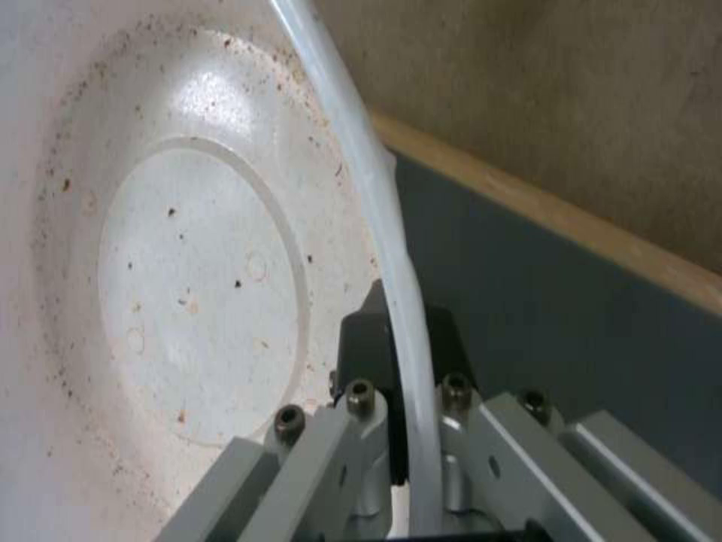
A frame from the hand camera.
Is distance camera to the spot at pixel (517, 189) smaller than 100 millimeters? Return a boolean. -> False
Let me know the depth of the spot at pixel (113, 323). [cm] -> Approximately 18.5 centimeters.
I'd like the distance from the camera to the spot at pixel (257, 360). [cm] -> Approximately 17.1 centimeters.
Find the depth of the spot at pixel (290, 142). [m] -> Approximately 0.153 meters.
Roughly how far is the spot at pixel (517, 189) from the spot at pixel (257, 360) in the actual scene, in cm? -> Approximately 18.7 centimeters.
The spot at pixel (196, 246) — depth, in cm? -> Approximately 17.1 centimeters.
